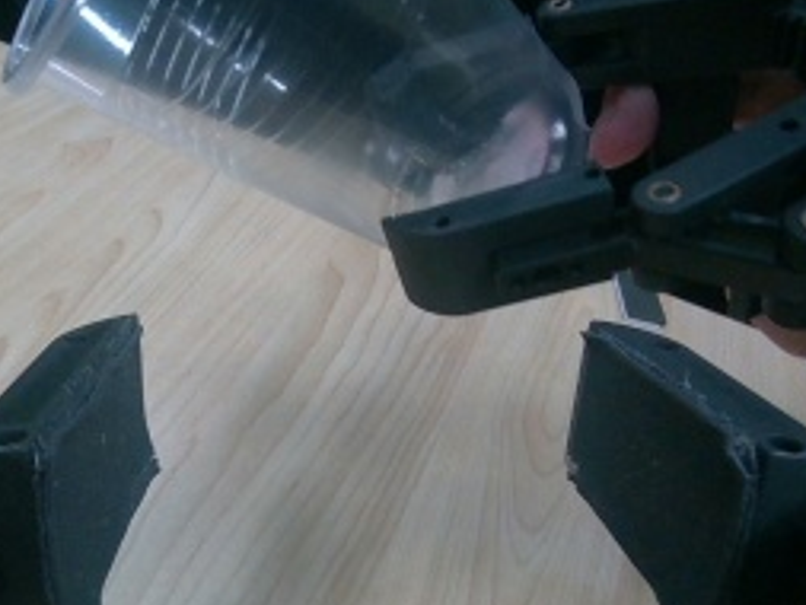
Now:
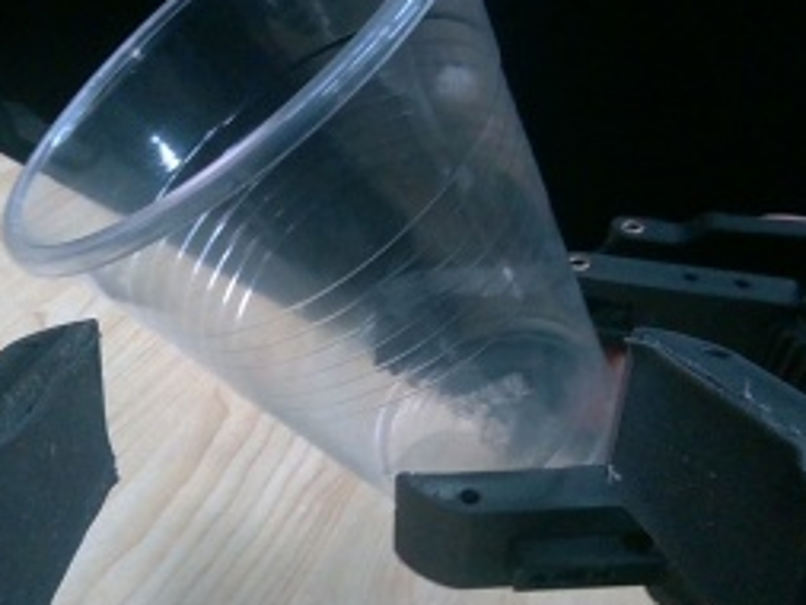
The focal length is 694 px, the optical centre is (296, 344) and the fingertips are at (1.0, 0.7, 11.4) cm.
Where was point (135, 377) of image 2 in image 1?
[254, 256]
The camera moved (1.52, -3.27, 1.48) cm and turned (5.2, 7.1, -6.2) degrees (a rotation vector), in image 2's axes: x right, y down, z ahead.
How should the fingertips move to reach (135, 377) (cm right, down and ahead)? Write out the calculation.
Same point in image 1: (254, 256)
Lens distortion: small
Corrected for the turn = (254, 256) rotated by (-5.2, -7.1, 6.2) degrees = (174, 310)
Disparity in y = 310 - 377 = -67 px
Pixels from centre = 310 - 344 = -34 px
Depth = (focal length * move down - pixels from centre * move ahead) / disparity = (694 * (-3.27) - (-34) * 1.48) / (-67) = (-2269.38 - (-50.32)) / (-67) = -2219.06 / (-67) = 33.1 cm
Right of the camera = (x - centre x) * depth / focal length = (135 - 296) * 33.1 / 694 = -7.7 cm
Down from the camera = (y - centre y) * depth / focal length = (377 - 344) * 33.1 / 694 = 1.6 cm
From the fingertips = (right, down, depth) - fingertips = (-7.7, 1.6, 33.1) - (1.0, 0.7, 11.4) = (-8.7, 0.9, 21.7) cm
Would the fingertips close on that exact spot? no
